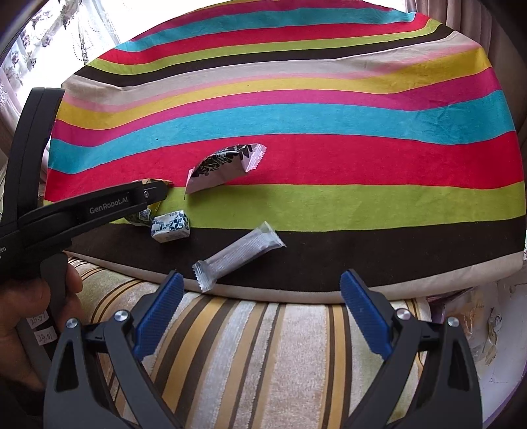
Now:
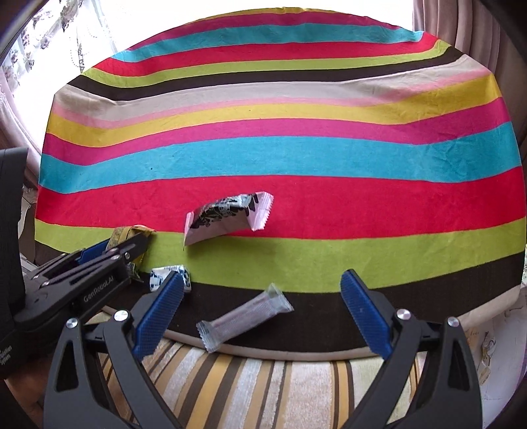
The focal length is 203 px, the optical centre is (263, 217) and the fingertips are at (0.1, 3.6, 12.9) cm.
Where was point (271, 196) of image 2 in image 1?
[264, 147]
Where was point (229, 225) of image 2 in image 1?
[226, 174]
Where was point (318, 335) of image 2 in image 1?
[311, 273]
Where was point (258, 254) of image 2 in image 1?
[252, 198]
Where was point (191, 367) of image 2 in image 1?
[182, 310]
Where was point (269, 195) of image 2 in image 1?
[262, 146]
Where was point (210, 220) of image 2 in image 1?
[209, 169]
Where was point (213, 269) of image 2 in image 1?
[211, 213]
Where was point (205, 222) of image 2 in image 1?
[204, 171]
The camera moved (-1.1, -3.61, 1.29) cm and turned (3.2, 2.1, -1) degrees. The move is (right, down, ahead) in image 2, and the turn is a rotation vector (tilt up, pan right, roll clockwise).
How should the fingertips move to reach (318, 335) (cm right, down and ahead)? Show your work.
Same point in image 1: (311, 273)
Lens distortion: too large to triangulate
Depth by eye ~ 12.4 cm
Right of the camera ~ 4.0 cm
Down from the camera ~ 8.4 cm
From the fingertips = (right, down, depth) - fingertips = (4.0, 8.4, 12.4) - (0.1, 3.6, 12.9) = (3.9, 4.8, -0.5) cm
Would closing now pinch that exact spot? no
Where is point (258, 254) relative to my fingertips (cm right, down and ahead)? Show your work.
Same point in image 1: (252, 198)
Lens distortion: small
Corrected for the turn = (252, 198) rotated by (-3.2, -2.1, 1) degrees = (245, 209)
Disparity in y = 209 - 254 = -45 px
Pixels from centre = 209 - 217 = -8 px
Depth = (focal length * move down - pixels from centre * move ahead) / disparity = (203 * (-3.61) - (-8) * 1.29) / (-45) = (-732.83 - (-10.32)) / (-45) = -722.51 / (-45) = 16.1 cm
Right of the camera = (x - centre x) * depth / focal length = (258 - 263) * 16.1 / 203 = -0.4 cm
Down from the camera = (y - centre y) * depth / focal length = (254 - 217) * 16.1 / 203 = 2.9 cm
From the fingertips = (right, down, depth) - fingertips = (-0.4, 2.9, 16.1) - (0.1, 3.6, 12.9) = (-0.5, -0.7, 3.2) cm
Would closing now pinch that exact spot? no
